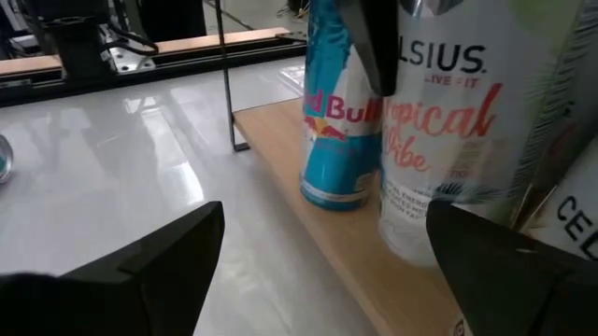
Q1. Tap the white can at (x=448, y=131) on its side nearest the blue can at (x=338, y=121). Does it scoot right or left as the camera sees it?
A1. right

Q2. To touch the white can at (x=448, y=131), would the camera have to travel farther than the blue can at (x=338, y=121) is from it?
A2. no

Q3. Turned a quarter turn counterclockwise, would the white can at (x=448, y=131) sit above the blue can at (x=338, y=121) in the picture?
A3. yes

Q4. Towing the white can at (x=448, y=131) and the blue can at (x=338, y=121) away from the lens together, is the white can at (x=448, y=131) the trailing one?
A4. yes

